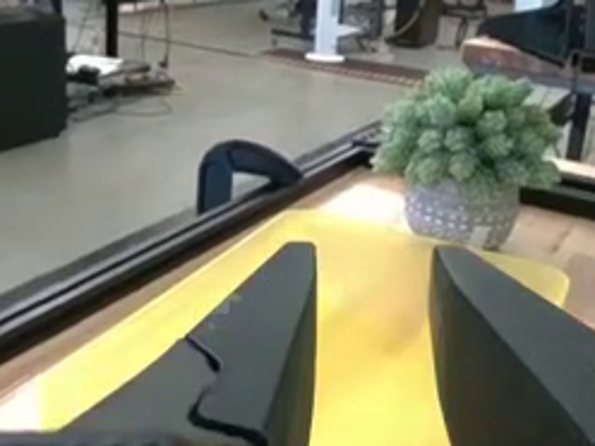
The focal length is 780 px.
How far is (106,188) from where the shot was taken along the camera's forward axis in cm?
282.1

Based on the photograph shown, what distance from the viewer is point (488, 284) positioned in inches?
3.59

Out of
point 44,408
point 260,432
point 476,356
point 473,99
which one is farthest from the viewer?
point 473,99

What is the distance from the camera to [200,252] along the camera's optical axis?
0.576m

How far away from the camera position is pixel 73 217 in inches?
101.14

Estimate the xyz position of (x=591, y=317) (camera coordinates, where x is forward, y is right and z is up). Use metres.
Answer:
(0.532, 0.200, -0.064)

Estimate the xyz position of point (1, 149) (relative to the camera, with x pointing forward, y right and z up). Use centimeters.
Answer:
(312.5, -118.8, 29.7)

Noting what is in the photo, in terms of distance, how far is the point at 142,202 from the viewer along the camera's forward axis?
2718mm

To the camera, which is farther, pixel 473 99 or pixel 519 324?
pixel 473 99

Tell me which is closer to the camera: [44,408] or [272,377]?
[272,377]

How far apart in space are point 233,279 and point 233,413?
419 millimetres

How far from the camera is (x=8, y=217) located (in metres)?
2.539

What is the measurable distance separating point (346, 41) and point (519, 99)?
4540mm

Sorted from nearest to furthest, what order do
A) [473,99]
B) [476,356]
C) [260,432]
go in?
[260,432] → [476,356] → [473,99]

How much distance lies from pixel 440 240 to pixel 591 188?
0.231 m

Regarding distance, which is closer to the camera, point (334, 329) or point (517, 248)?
point (334, 329)

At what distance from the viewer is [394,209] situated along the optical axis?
2.248 ft

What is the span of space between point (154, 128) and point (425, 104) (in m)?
3.065

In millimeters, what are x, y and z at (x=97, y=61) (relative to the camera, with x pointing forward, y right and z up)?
(3971, -1032, 837)

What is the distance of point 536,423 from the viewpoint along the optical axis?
2.92 inches

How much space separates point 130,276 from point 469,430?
0.433m

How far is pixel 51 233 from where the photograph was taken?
2440 millimetres
